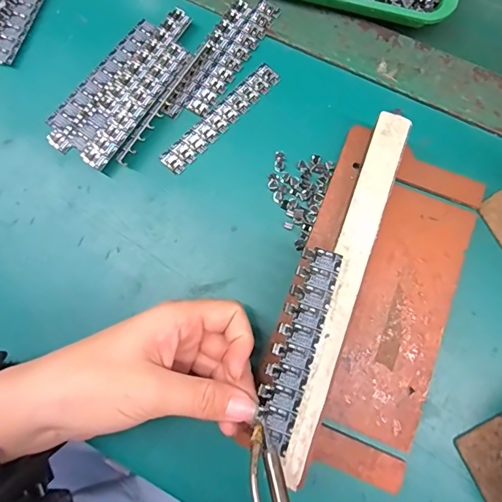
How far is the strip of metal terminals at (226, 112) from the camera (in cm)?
31.7
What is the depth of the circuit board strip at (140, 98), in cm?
31.6
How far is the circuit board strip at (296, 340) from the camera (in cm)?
23.6
